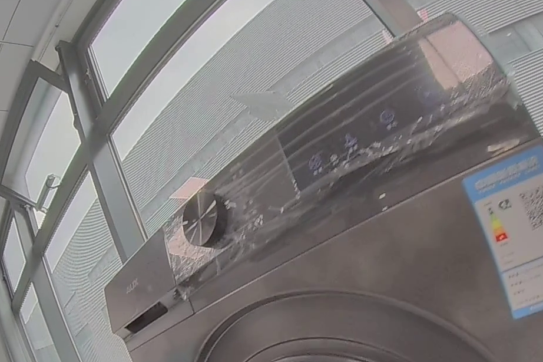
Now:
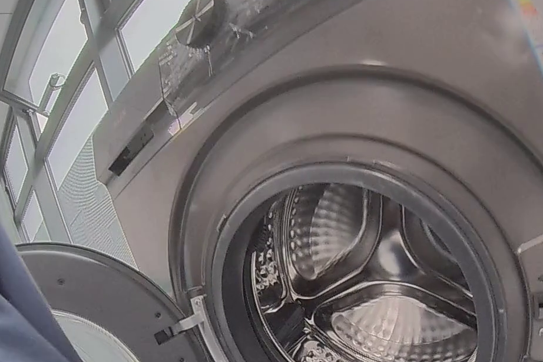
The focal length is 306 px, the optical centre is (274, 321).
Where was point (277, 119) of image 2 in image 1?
[280, 320]
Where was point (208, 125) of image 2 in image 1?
[219, 317]
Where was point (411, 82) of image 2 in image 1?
[393, 304]
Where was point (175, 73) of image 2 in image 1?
[185, 265]
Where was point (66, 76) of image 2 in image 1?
[61, 178]
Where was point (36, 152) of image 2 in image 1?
[33, 247]
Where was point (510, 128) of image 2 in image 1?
[475, 342]
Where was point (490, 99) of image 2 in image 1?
[459, 320]
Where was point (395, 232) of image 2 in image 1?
hidden
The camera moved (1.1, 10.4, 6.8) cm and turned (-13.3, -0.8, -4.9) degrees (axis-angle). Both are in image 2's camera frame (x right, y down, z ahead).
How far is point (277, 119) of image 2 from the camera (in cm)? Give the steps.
Match in image 1: (280, 320)
Lens distortion: too large to triangulate
Depth ≈ 23.8 cm
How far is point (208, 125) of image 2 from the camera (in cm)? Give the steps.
Match in image 1: (219, 317)
Lens distortion: too large to triangulate
Depth ≈ 27.1 cm
